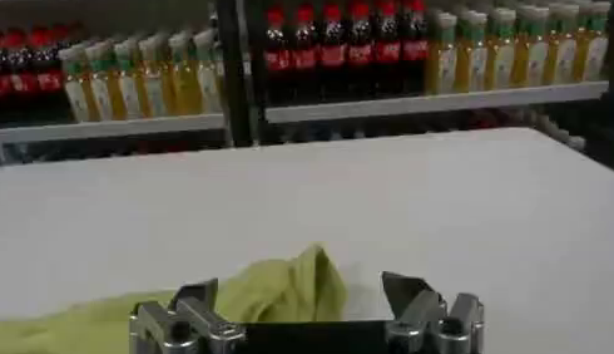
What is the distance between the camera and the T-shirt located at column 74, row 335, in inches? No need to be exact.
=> 11 in.
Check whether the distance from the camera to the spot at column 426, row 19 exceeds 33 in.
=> Yep.
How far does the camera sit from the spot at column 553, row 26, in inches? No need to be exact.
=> 43 in.
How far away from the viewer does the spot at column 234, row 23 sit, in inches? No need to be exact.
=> 38 in.
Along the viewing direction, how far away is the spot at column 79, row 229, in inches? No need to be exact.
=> 17 in.
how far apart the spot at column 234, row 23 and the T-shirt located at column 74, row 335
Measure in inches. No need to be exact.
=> 33 in.
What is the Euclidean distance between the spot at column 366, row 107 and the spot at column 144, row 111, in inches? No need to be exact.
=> 24 in.
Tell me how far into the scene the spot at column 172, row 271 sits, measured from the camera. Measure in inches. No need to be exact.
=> 14 in.
